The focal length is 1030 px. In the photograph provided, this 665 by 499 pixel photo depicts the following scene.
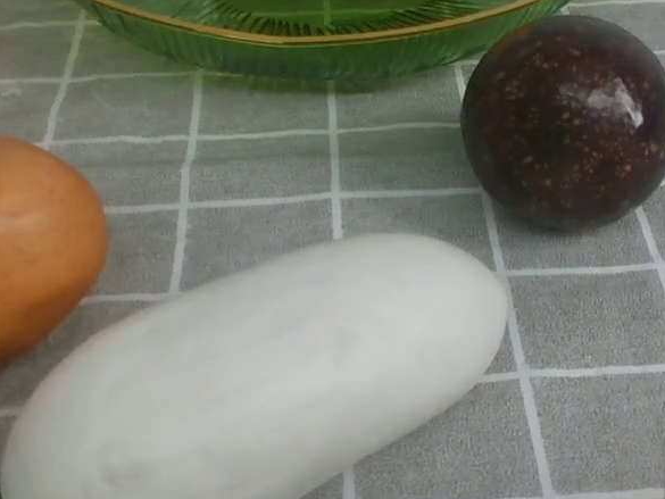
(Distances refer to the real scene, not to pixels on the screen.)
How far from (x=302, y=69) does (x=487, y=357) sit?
14.6 centimetres

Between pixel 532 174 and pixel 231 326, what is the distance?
107mm

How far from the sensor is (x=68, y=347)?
29.4 cm

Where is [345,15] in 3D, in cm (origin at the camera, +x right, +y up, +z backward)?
(0.5, 9.5, -41.9)

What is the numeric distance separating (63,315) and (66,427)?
0.07 m

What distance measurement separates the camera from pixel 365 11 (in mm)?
420

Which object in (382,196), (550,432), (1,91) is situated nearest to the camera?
(550,432)

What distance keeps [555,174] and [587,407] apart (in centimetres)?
6.8

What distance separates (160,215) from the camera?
0.34 meters

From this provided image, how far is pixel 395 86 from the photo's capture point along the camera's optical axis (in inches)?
14.94

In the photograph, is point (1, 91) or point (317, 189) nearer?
point (317, 189)

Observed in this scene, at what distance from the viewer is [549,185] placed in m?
0.29

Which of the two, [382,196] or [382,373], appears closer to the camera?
[382,373]

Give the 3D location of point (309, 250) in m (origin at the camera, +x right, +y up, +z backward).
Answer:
(-0.006, 0.000, -0.263)

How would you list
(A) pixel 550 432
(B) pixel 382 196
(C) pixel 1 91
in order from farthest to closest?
(C) pixel 1 91 > (B) pixel 382 196 > (A) pixel 550 432

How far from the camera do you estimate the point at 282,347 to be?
0.759ft

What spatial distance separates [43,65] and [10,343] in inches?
6.56

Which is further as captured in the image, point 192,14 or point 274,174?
point 192,14

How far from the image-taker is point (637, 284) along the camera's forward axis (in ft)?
0.98

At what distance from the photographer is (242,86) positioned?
1.266 ft

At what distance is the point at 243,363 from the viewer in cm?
22.8

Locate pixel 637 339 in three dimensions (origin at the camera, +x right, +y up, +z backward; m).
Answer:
(0.085, -0.025, -0.283)

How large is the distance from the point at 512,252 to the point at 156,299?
107 millimetres
